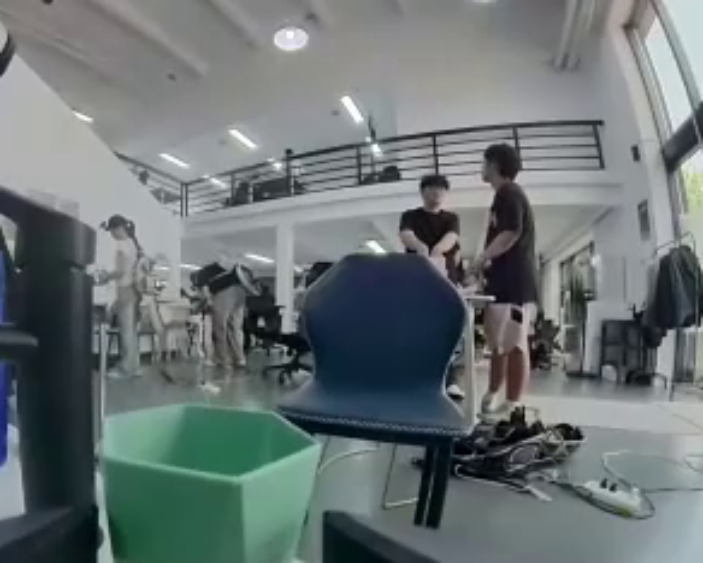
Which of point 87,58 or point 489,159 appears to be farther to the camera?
point 87,58

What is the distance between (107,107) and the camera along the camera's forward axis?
6776mm

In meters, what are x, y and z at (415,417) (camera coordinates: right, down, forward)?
(0.138, 0.268, 0.732)

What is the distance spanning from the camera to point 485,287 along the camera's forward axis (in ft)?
7.583

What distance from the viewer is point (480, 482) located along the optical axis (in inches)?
55.85

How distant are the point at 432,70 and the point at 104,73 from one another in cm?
615.5

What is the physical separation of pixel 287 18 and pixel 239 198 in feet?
11.592

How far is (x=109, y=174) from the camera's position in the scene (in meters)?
3.676

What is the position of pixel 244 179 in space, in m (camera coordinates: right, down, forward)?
(-2.115, -2.184, 7.337)

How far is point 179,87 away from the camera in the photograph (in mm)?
6914

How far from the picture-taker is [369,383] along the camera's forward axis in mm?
1027

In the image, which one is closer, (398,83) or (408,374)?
(408,374)

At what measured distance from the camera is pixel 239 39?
6.320m

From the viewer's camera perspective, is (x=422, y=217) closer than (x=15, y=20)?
Yes

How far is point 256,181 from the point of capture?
721.6cm

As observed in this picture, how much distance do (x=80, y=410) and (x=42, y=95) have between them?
14.875ft

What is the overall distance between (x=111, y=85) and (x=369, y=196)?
5841 millimetres
